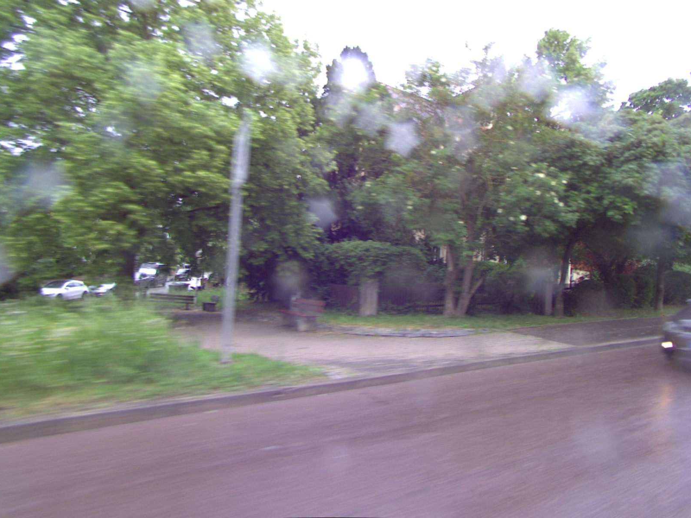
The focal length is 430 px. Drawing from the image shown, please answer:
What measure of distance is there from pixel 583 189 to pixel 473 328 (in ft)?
14.8

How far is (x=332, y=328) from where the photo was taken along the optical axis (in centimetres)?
1015

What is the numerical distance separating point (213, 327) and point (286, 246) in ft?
13.7

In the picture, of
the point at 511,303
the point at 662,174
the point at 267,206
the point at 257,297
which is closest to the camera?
the point at 662,174

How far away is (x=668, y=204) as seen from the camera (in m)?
10.1

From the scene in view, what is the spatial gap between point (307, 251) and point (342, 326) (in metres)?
4.60

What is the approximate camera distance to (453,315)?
11.7 metres

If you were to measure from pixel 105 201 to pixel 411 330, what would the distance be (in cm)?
692

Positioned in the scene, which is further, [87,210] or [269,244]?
[269,244]

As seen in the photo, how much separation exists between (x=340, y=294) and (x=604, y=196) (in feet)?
26.4

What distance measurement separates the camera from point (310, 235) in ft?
47.6

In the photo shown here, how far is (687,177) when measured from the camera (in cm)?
992

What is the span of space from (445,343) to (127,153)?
7354mm

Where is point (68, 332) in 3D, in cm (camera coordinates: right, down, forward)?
(-324, 82, 489)

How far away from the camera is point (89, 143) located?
28.4 feet

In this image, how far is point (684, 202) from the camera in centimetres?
1005

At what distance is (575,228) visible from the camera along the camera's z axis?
41.4 feet

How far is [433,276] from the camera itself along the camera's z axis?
1727cm

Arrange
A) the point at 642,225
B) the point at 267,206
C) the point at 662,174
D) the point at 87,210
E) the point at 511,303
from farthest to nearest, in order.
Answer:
the point at 511,303
the point at 267,206
the point at 642,225
the point at 662,174
the point at 87,210

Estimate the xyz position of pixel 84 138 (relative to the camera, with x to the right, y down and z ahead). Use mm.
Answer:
(-5091, -2255, 8197)

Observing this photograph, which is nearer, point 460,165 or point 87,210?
point 87,210

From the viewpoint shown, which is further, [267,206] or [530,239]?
[267,206]

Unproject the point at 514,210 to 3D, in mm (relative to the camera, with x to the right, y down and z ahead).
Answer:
(3751, -1024, 9550)
